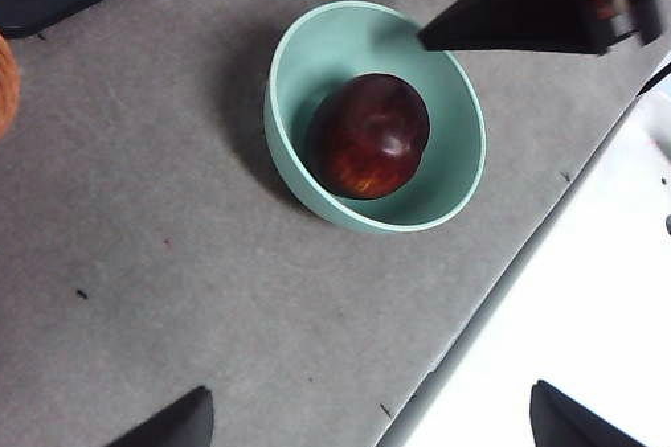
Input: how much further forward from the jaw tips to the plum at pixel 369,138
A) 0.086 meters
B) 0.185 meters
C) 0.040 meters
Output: B) 0.185 meters
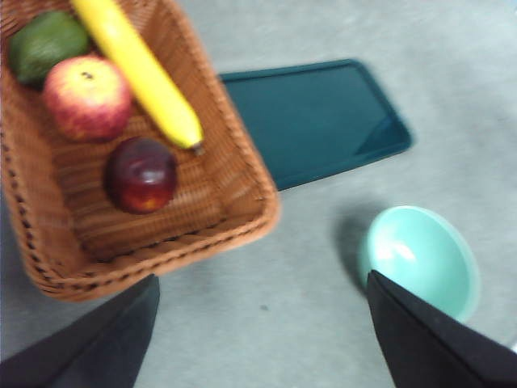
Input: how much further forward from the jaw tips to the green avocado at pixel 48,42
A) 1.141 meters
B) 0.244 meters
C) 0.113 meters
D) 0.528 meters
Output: B) 0.244 meters
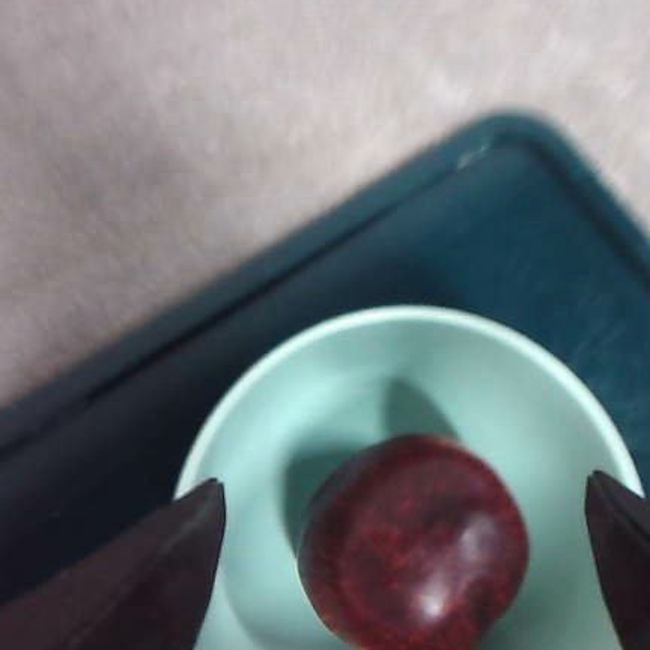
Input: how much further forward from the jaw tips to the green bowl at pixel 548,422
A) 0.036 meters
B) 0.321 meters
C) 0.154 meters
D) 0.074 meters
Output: D) 0.074 meters
